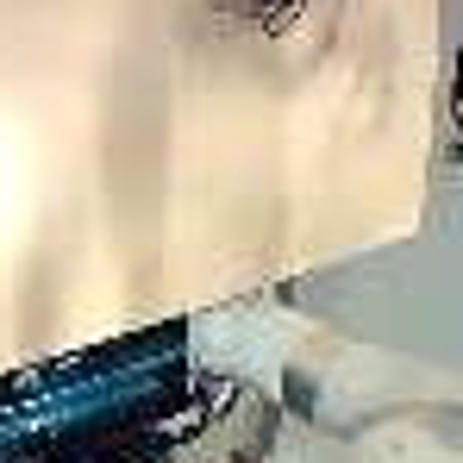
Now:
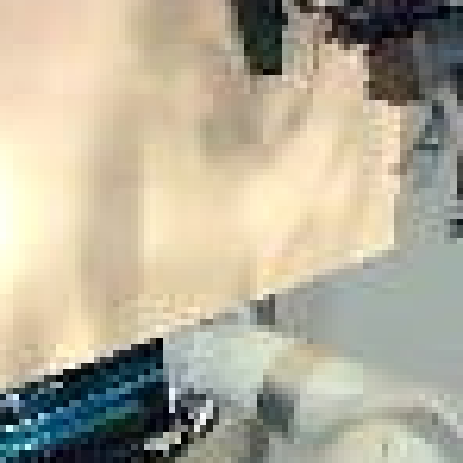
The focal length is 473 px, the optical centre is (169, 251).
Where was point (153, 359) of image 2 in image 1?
[172, 338]
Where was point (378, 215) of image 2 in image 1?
[403, 197]
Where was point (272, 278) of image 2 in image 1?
[294, 257]
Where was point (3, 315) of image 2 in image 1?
[20, 289]
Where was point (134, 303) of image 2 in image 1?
[156, 279]
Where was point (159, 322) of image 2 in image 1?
[178, 299]
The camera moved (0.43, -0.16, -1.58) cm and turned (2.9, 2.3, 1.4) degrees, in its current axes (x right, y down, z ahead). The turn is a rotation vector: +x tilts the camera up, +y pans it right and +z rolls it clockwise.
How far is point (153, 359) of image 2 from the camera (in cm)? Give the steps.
Same point in image 1: (172, 338)
Lens distortion: small
With the camera's turn undone = (172, 338) rotated by (-2.9, -2.3, -1.4) degrees = (155, 363)
Parallax in y = 363 − 359 = 4 px, too small to triangulate
Depth ≈ 50.9 cm
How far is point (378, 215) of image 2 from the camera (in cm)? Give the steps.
Same point in image 1: (403, 197)
Lens distortion: too large to triangulate
Depth ≈ 68.5 cm
